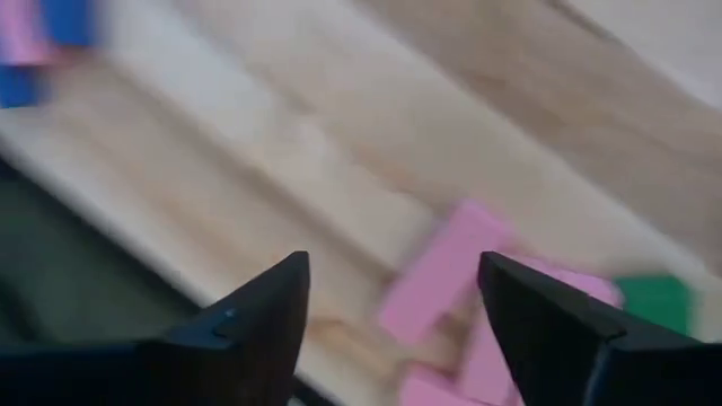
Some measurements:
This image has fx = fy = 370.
Suppose the green block at (x=658, y=297) stays put and the gripper edges right from the camera's view. Does the gap between them shrink?
(A) no (B) yes
(B) yes
In a mirror-image copy of this picture, where would the green block at (x=658, y=297) be relative to the pink block at (x=440, y=276): right or left?
(A) left (B) right
(A) left
